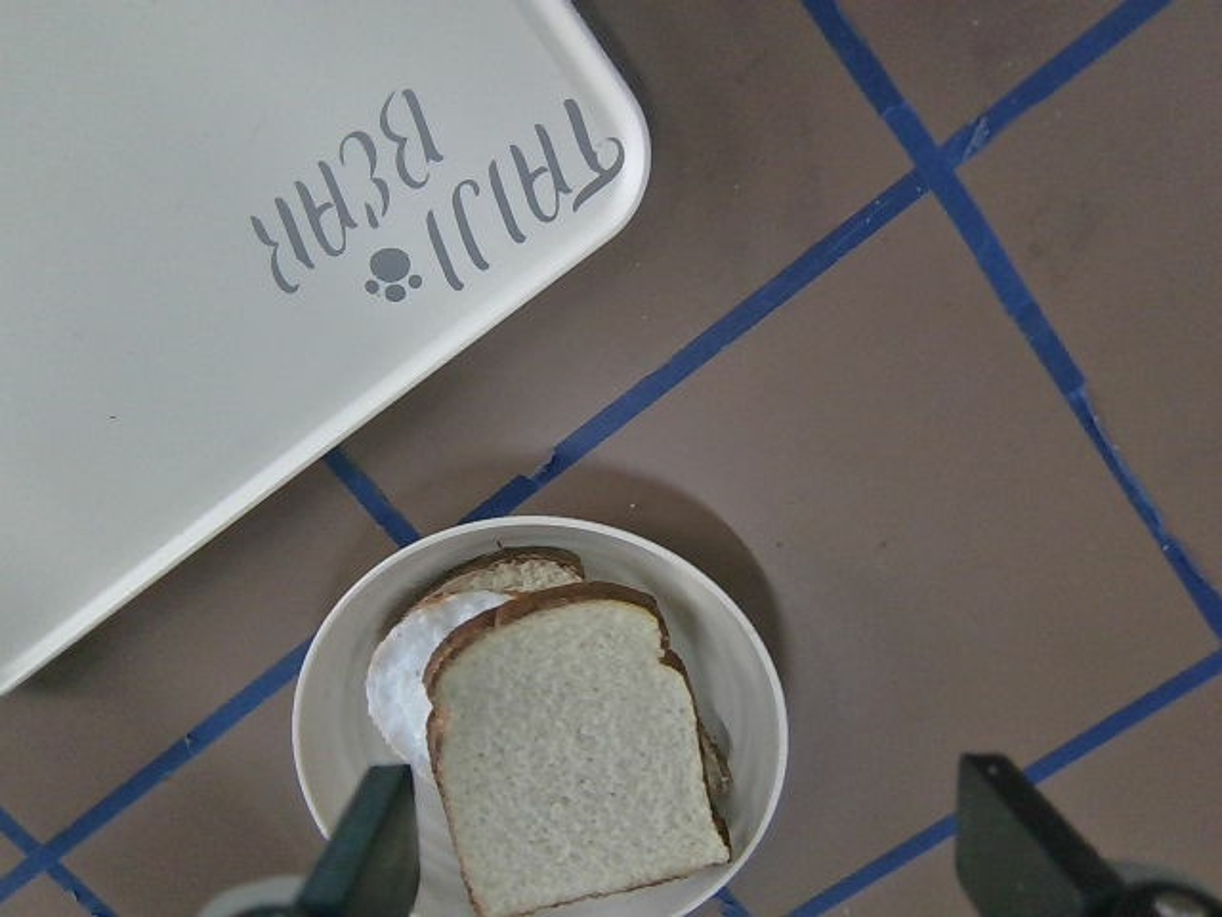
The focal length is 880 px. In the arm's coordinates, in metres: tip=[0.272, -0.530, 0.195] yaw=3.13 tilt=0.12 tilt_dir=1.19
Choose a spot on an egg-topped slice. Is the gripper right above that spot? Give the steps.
Egg-topped slice: at (499, 570)
Where the gripper would land: (667, 502)
Gap right in the image ≈ -0.066 m
Gap up in the image ≈ -0.023 m
Image right, in the arm's axes = (cos(yaw), sin(yaw)) = (cos(3.13), sin(3.13)) = (-1.000, 0.012)
Image up, in the arm's axes = (-sin(yaw), cos(yaw)) = (-0.012, -1.000)
Move = gap right × image right + gap up × image up = -0.066 × (-1.000, 0.012) + (-0.023) × (-0.012, -1.000) = (0.066, 0.022) m
New position = tip + move = (0.272, -0.530) + (0.066, 0.022) = (0.338, -0.508) m
Distance to move = √(0.066² + 0.022²) = 0.070 m
Lined up (within 0.02 m)? 0.070 ≥ 0.02, so no
